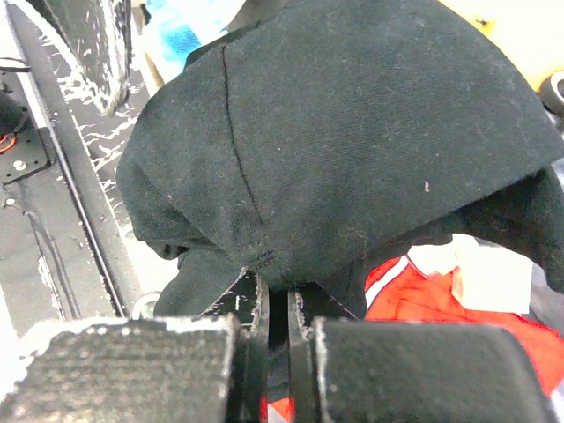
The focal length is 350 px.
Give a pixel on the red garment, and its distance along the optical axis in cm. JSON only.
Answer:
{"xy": [423, 300], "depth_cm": 36.3}

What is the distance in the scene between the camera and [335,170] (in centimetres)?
9.4

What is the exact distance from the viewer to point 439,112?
0.324 ft

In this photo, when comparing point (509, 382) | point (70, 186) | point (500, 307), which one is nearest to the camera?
point (509, 382)

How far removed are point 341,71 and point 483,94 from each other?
42 mm

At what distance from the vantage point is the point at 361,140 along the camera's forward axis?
0.096m

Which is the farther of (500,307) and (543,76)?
(543,76)

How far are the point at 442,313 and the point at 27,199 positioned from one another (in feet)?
1.826

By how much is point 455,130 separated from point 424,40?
29 millimetres

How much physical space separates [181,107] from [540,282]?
15.44 inches

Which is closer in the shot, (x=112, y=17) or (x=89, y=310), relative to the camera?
(x=112, y=17)

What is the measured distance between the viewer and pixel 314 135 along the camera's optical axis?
0.096 metres

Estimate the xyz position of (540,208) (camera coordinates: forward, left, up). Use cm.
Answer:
(11.5, -8.6, 0.2)

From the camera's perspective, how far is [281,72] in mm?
101

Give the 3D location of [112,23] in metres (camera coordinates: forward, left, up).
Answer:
(0.091, 0.046, 0.051)

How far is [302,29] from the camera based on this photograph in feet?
0.335

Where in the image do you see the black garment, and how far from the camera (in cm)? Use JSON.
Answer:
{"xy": [335, 132], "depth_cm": 9.6}

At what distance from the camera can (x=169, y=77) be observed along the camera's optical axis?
43.9 centimetres

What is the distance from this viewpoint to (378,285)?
1.227 ft
